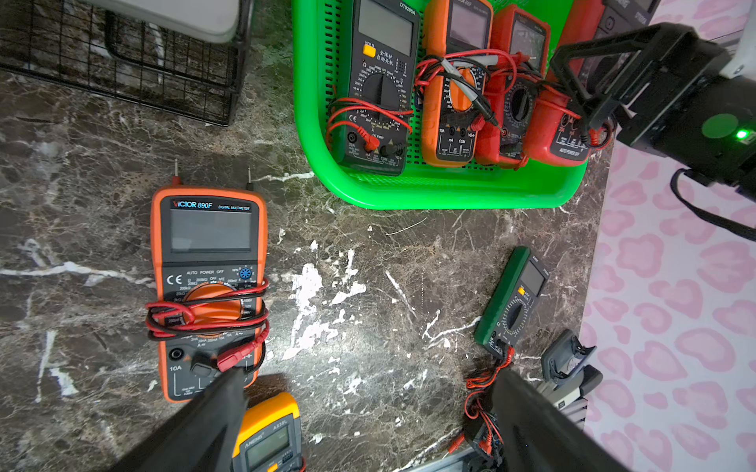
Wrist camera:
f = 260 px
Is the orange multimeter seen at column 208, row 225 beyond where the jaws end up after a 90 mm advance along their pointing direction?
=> Yep.
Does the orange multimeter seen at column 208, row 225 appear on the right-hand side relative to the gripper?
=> Nope.
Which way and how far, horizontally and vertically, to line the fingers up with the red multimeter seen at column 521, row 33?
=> 178 mm to the right and 146 mm up.
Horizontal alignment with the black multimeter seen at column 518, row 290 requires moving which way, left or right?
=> Right.
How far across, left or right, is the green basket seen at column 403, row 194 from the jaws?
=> 28 mm to the right.
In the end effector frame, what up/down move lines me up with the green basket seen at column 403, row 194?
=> 17 mm up.
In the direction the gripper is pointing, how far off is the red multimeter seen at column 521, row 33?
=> 313 mm.
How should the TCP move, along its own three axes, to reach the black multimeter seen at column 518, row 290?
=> 240 mm to the right, 180 mm down and 280 mm forward.
